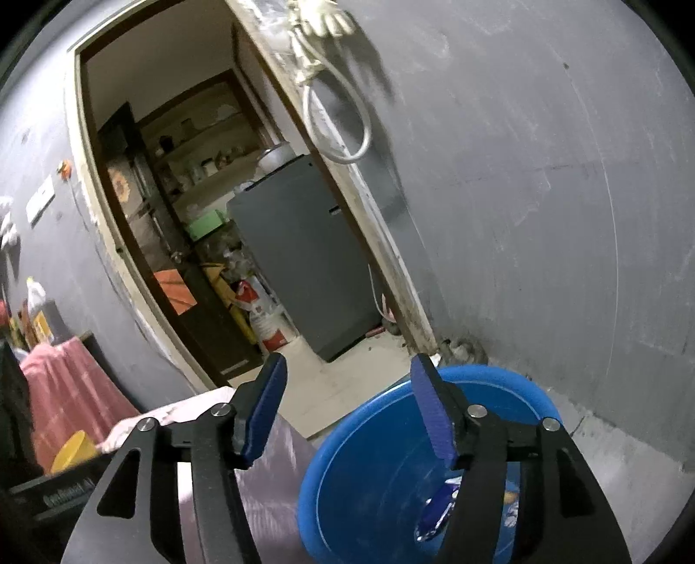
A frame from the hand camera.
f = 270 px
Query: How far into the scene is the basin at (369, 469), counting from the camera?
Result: approx. 29.3 cm
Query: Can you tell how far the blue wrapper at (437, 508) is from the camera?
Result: approx. 30.8 cm
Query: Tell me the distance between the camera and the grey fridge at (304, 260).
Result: approx. 108.2 cm
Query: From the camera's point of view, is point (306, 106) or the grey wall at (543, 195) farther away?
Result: point (306, 106)
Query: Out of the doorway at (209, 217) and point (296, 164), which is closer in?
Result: point (296, 164)
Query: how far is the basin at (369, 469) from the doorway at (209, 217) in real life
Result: approx. 178.3 cm
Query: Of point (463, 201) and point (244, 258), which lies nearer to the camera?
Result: point (463, 201)
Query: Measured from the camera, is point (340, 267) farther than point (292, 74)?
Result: yes
